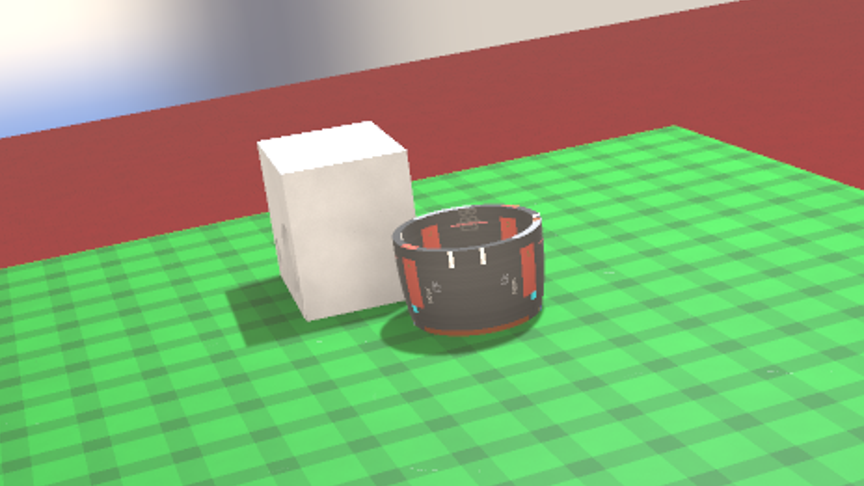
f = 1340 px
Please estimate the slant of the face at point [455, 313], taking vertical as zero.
Around 8°.
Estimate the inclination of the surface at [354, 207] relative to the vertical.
Around 0°.
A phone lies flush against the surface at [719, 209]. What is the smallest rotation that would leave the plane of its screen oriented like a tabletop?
Around 0°.
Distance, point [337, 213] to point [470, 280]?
Around 0.11 m.
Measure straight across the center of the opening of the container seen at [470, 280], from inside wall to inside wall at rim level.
Around 0.08 m.
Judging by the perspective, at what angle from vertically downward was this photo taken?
Around 73°.
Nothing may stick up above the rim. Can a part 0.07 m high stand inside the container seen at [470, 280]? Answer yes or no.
No.
